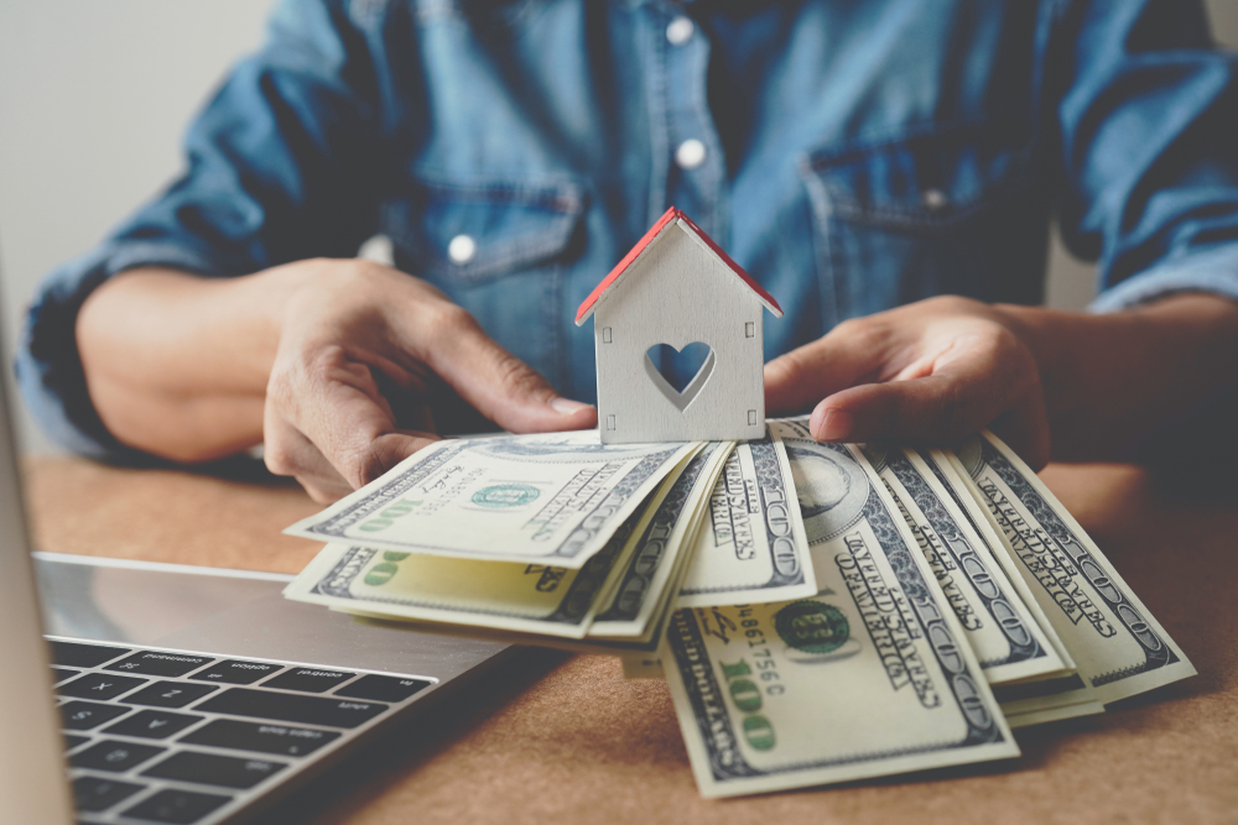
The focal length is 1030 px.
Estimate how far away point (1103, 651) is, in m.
0.237
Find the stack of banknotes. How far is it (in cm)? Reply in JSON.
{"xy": [763, 586], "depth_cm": 22.6}
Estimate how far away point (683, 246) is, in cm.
27.5
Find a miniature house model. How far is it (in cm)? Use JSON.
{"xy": [680, 318], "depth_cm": 28.1}
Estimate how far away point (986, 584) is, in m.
0.244
